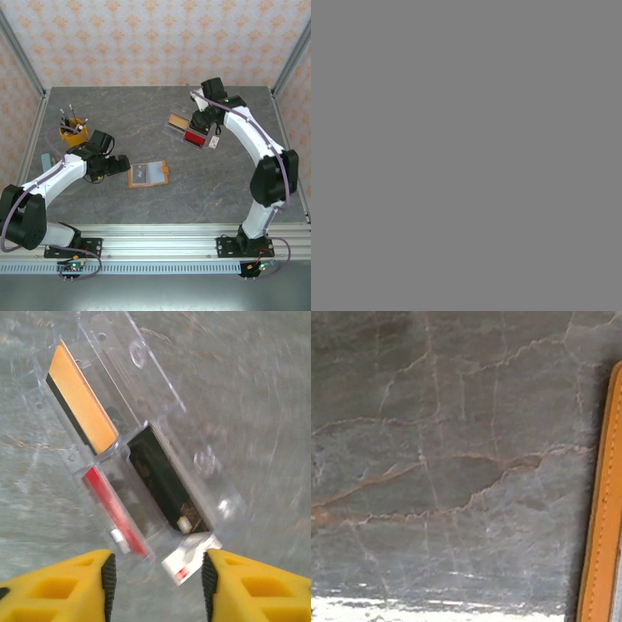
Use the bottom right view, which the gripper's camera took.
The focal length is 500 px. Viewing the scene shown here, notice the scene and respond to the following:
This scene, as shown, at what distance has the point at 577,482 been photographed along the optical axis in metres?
0.161

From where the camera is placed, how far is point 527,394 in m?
0.151

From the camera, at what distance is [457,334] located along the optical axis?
143mm

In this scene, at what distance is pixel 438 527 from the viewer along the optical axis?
155 mm

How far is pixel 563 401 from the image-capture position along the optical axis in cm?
15.4

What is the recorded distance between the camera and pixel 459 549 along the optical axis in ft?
0.519

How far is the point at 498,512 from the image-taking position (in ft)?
0.518

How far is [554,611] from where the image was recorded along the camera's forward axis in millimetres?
171

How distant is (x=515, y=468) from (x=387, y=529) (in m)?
0.043

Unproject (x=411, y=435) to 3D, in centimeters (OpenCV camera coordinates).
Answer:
(-1.6, -0.9, 14.7)

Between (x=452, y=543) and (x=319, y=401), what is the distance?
5.8 centimetres

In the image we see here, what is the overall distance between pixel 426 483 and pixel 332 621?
5.1cm

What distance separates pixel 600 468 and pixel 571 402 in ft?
0.075

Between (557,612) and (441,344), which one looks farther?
(557,612)

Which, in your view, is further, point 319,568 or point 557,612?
point 557,612

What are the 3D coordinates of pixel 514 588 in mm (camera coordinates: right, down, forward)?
(16, 40, 165)

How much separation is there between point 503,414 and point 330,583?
72 millimetres

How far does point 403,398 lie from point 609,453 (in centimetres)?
6.6

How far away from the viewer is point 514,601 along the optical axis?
16.7 centimetres

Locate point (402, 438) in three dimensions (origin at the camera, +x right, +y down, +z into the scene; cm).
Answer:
(-1.8, -0.8, 14.6)
